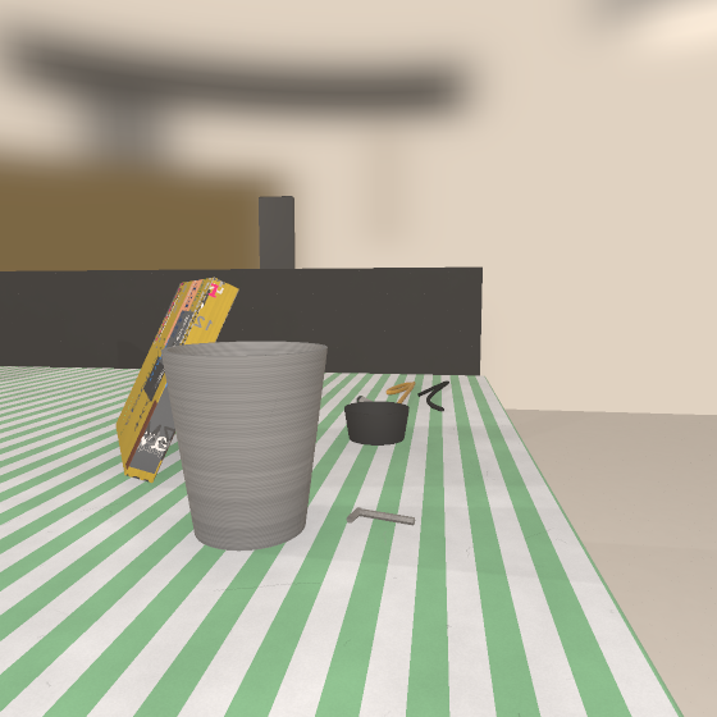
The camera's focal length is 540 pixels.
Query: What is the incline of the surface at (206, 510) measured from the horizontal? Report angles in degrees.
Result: 82
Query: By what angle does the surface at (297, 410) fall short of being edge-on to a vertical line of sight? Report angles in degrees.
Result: 8
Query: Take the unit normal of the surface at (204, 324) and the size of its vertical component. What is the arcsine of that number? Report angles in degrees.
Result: 0
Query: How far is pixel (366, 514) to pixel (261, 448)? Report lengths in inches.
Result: 3
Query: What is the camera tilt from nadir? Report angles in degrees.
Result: 84
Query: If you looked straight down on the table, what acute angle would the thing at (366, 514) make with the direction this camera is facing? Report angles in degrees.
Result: 67
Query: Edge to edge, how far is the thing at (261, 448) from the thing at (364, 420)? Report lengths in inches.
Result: 5
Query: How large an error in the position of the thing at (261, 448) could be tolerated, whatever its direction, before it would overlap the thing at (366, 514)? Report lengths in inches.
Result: 1
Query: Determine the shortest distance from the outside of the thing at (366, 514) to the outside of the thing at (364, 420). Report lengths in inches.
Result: 6
